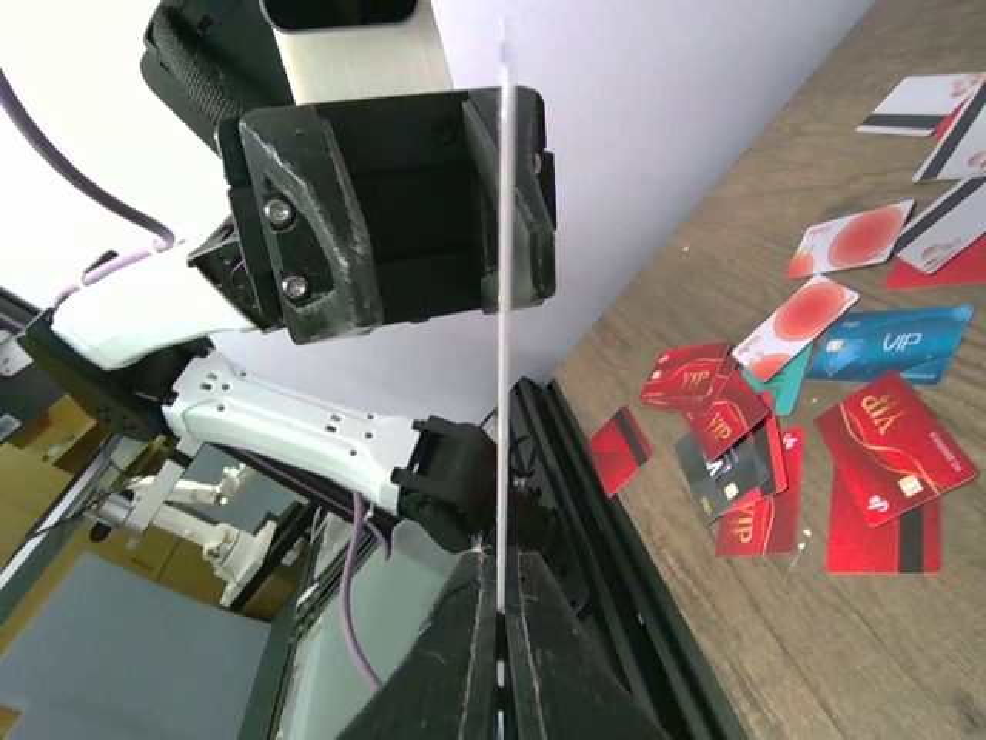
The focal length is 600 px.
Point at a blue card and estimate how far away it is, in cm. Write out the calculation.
Location: (912, 343)
Edge pixels: (817, 355), (958, 343)
Size in pixels = sqrt((958 - 817)**2 + (355 - 343)**2) = 142 px
True size ~ 8.2 cm
Depth = focal length * true size / size in pixels = 600 * 8.2 / 142 = 34.6 cm
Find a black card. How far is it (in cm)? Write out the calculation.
Location: (720, 481)
Edge pixels: (689, 483), (756, 450)
Size in pixels = sqrt((756 - 689)**2 + (483 - 450)**2) = 75 px
True size ~ 5.2 cm
Depth = focal length * true size / size in pixels = 600 * 5.2 / 75 = 41.6 cm
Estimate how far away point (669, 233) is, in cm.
75.4
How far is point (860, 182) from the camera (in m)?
0.47
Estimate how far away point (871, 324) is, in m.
0.38
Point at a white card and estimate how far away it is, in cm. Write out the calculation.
Location: (806, 315)
Edge pixels: (747, 369), (839, 284)
Size in pixels = sqrt((839 - 747)**2 + (369 - 284)**2) = 125 px
True size ~ 8.6 cm
Depth = focal length * true size / size in pixels = 600 * 8.6 / 125 = 41.3 cm
